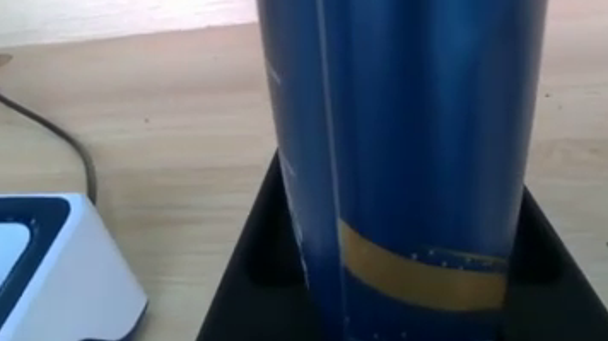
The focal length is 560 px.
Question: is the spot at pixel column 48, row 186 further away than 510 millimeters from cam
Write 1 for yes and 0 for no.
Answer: 0

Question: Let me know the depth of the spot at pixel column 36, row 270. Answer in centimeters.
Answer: 19.4 centimeters.

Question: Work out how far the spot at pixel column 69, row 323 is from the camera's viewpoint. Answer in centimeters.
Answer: 20.2 centimeters.

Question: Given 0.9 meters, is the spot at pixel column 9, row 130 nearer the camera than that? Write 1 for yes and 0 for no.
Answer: 1

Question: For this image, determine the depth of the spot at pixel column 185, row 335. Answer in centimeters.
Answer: 24.4 centimeters.

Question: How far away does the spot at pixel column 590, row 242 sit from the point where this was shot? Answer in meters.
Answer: 0.236 meters.

